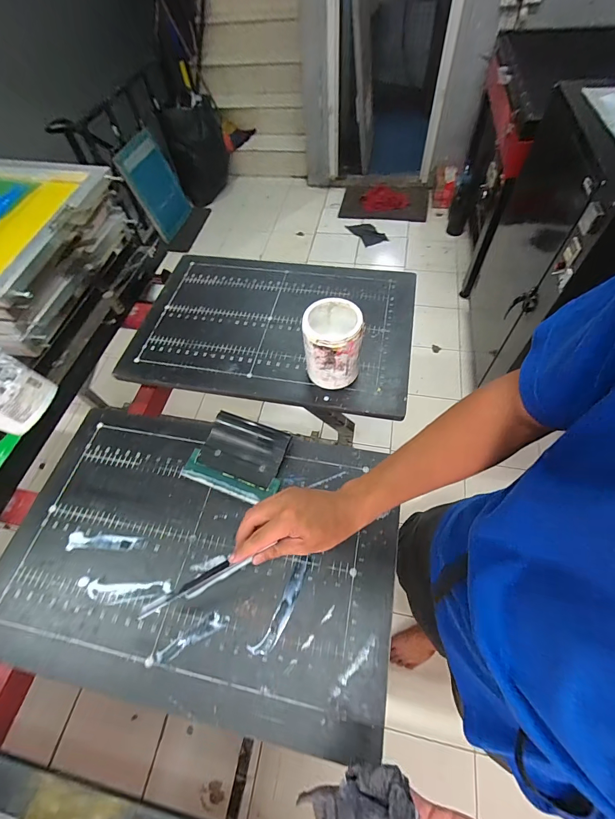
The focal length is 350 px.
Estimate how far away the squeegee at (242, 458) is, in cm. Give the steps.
Opposite edges: (190, 455), (280, 487)
Actual span ≈ 16.1 cm
Span in the image = √((280 - 190)² + (487 - 455)²) = 96 px
Depth = focal length × actual span / span in the image = 350 × 16.1 / 96 = 58.7 cm
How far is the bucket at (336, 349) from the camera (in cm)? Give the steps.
Opposite edges: (332, 297), (332, 390)
Actual span ≈ 16.7 cm
Span in the image = 390 - 297 = 93 px
Depth = focal length × actual span / span in the image = 350 × 16.7 / 93 = 62.8 cm
